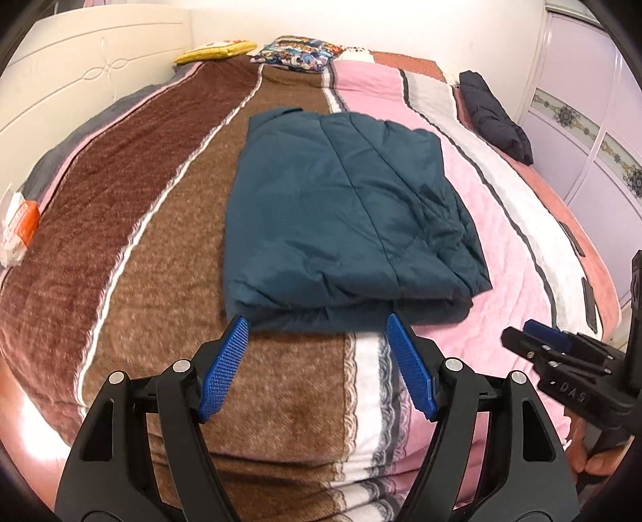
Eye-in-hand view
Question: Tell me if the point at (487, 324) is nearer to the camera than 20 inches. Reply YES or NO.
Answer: YES

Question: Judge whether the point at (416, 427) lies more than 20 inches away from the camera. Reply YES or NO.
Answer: NO

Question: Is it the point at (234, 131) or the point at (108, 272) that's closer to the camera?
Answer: the point at (108, 272)

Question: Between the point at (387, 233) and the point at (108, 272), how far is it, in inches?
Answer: 13 inches

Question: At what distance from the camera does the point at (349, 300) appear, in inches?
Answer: 8 inches

